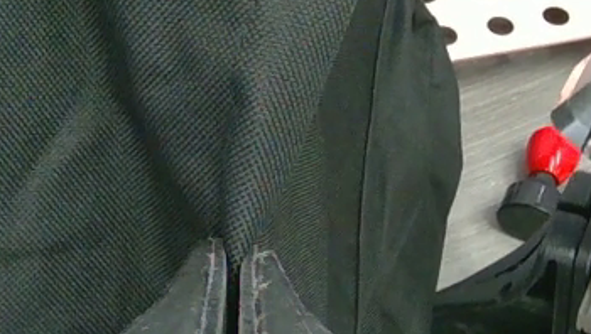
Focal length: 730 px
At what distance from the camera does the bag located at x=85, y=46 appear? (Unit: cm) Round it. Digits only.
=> 15
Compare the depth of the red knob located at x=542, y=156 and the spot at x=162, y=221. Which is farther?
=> red knob located at x=542, y=156
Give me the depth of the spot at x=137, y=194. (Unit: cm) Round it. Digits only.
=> 16
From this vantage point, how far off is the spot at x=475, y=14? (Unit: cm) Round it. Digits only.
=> 55
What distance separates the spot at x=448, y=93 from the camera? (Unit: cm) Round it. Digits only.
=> 38
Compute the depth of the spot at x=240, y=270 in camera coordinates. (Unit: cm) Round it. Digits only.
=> 13
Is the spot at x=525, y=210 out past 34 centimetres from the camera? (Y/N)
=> Y
